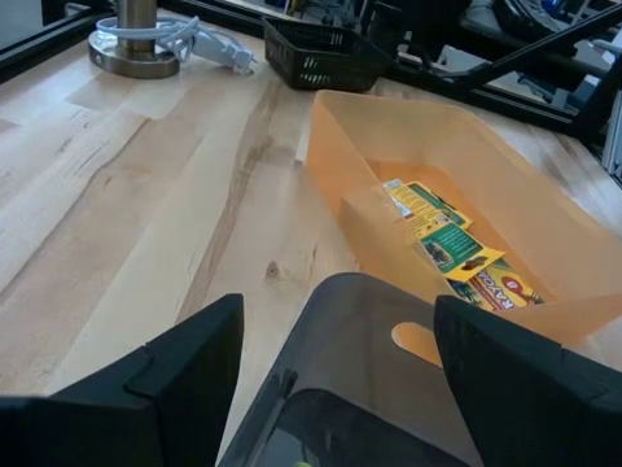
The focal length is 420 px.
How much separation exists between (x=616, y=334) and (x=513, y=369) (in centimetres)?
35.0

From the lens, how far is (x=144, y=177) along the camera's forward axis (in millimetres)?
329

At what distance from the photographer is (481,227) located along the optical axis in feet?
1.34

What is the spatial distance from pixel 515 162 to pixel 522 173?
1.4cm

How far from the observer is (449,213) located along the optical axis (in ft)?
1.22

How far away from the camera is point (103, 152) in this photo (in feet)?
1.10

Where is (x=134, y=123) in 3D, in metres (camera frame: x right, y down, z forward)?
(-0.162, -0.100, 0.380)

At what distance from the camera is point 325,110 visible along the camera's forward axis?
1.173 ft

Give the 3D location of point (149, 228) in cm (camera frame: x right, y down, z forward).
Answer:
(-11.2, -0.3, 28.8)

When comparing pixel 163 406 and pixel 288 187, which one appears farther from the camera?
pixel 288 187

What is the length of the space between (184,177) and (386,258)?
0.18m

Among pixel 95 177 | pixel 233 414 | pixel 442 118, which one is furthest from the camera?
pixel 442 118

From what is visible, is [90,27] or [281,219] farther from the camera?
[90,27]

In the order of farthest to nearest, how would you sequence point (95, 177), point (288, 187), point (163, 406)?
point (288, 187) → point (95, 177) → point (163, 406)

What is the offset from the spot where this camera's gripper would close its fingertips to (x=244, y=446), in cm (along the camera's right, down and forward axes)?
(-3.6, 7.2, 6.9)

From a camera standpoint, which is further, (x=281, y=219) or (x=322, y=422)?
(x=281, y=219)

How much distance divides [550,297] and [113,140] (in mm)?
391

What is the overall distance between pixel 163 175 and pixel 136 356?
288 mm

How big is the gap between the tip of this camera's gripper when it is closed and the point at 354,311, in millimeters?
87

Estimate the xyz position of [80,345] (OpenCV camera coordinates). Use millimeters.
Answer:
(-120, 58, 213)

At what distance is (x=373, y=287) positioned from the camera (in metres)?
0.19

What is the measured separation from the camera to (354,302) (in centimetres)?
19.1

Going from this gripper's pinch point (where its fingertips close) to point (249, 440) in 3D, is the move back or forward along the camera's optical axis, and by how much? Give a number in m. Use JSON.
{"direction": "forward", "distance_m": 0.074}

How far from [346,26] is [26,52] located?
47.3cm

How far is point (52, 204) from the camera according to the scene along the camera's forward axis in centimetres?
28.0

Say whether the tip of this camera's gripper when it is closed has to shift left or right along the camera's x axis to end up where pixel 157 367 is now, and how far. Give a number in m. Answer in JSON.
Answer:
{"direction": "left", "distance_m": 0.032}

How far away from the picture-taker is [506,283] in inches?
13.05
